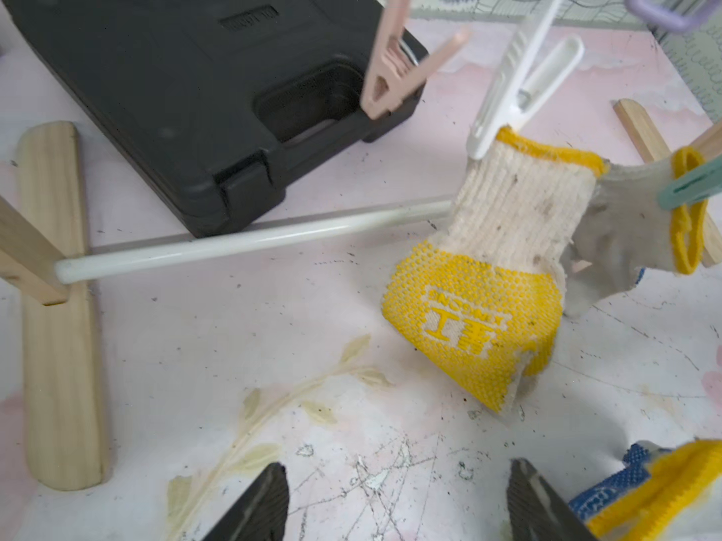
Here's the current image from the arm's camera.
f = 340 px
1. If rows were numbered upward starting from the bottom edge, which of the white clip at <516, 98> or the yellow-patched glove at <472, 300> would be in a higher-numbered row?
The white clip
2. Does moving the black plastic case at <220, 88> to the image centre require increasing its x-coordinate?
Yes
